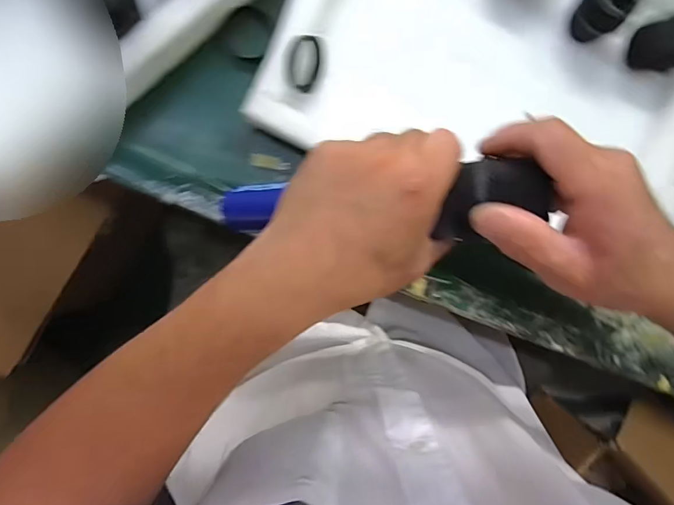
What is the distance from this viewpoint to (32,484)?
0.816 feet

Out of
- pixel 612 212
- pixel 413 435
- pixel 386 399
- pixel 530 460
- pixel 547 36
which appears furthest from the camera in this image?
pixel 547 36

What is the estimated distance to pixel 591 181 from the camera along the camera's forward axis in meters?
0.194

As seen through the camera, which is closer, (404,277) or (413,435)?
(404,277)

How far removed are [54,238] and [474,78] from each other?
58.4cm

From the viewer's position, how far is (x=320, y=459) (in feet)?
0.966

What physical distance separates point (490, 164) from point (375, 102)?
19.9cm

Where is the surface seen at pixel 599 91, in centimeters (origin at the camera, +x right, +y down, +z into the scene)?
(24.7, -15.2, 38.7)

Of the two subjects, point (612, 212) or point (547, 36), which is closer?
point (612, 212)

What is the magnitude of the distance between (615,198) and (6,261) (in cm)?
69.9

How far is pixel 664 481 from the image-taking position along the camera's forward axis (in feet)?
1.861

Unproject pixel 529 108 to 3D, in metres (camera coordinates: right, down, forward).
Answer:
(0.179, -0.134, 0.389)

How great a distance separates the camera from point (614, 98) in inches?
15.19

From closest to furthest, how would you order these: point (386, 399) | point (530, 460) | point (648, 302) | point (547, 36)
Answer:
point (648, 302), point (530, 460), point (386, 399), point (547, 36)

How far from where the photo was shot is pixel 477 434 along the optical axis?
0.971 ft

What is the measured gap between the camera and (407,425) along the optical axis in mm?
323

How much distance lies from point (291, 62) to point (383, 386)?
0.887 ft

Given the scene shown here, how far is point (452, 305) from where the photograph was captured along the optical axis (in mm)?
403

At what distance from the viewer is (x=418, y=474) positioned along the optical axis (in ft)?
0.892

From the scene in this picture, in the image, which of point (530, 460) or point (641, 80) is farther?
point (641, 80)

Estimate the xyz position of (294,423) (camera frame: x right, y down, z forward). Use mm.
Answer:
(-32, 136, 359)

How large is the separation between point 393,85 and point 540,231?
24.2cm

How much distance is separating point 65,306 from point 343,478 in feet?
1.762
